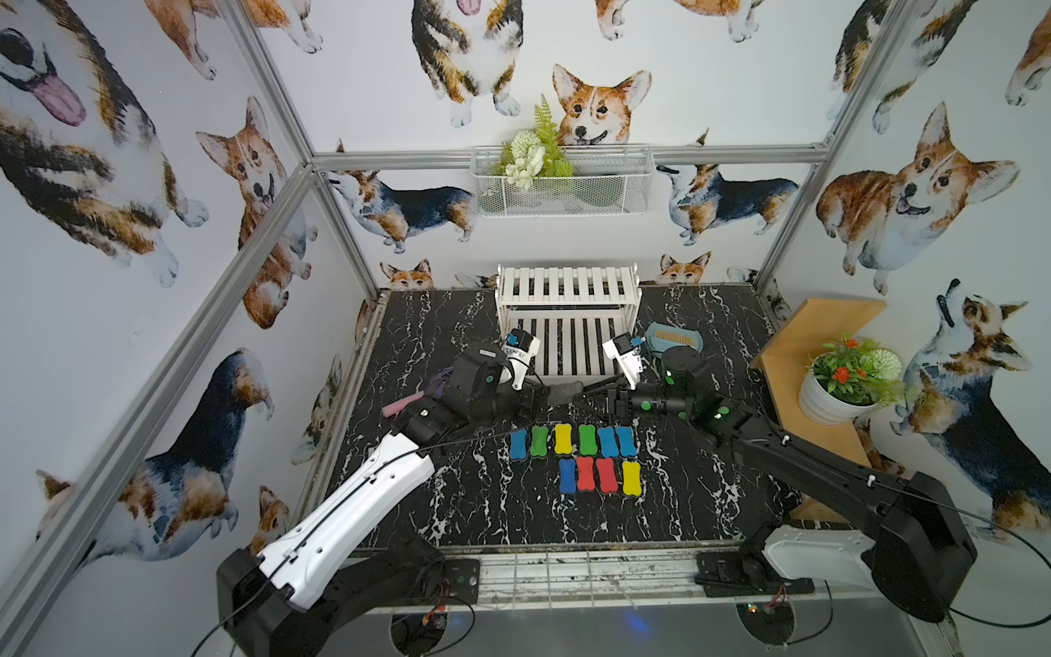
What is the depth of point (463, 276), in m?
1.250
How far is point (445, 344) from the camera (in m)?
1.115
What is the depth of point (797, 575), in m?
0.622
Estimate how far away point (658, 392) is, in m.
0.665
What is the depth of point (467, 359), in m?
0.540
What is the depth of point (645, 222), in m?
1.120
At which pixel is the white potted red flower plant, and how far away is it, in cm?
(840, 385), 77.7 cm
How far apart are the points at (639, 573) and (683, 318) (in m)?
0.665
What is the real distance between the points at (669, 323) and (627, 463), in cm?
44.3
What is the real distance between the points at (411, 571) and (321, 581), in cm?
23.0
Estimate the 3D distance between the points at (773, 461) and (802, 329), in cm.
46.9
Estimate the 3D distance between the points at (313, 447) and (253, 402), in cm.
25.4
